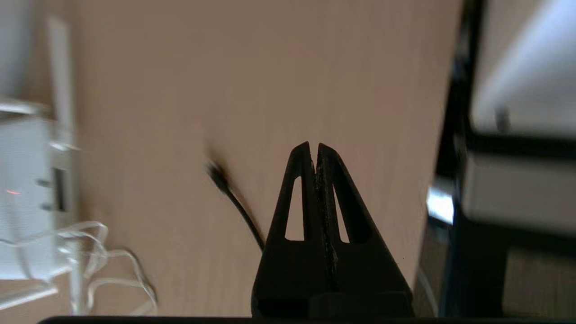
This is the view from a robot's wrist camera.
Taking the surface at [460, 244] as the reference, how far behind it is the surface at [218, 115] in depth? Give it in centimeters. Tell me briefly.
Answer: Approximately 7.2 cm.
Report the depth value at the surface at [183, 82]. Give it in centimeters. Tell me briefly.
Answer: Roughly 35.6 cm from the viewpoint.
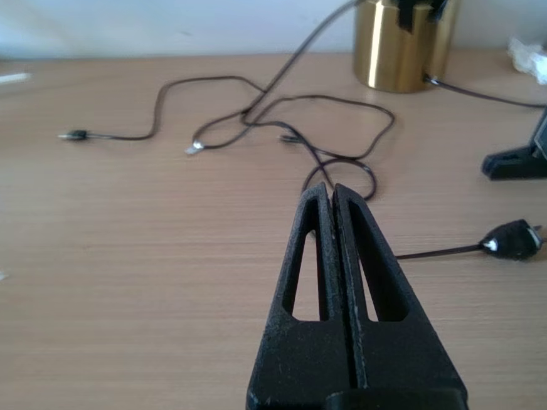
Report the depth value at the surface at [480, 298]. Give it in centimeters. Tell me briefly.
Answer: Roughly 30.9 cm from the viewpoint.
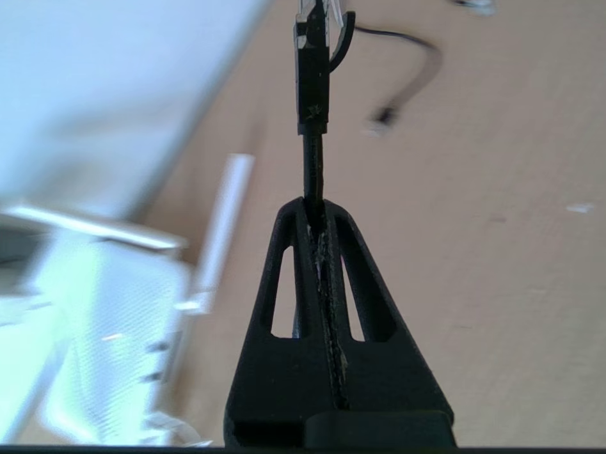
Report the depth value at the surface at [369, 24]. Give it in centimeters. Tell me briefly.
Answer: Roughly 43.7 cm from the viewpoint.
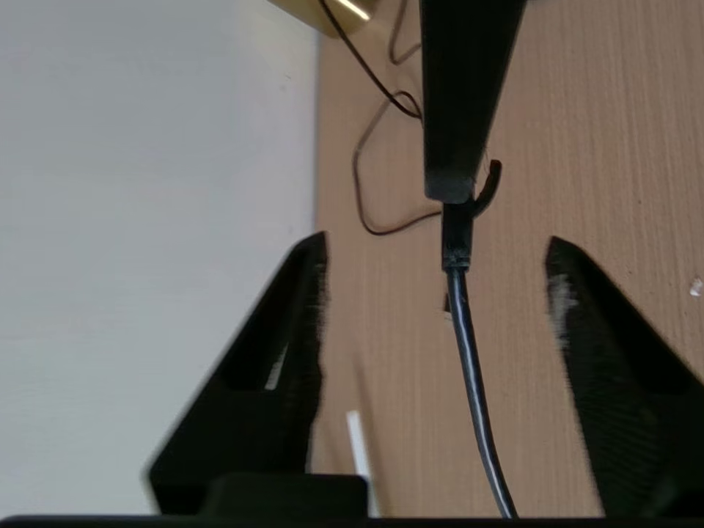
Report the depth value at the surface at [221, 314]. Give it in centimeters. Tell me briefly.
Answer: Roughly 47.7 cm from the viewpoint.
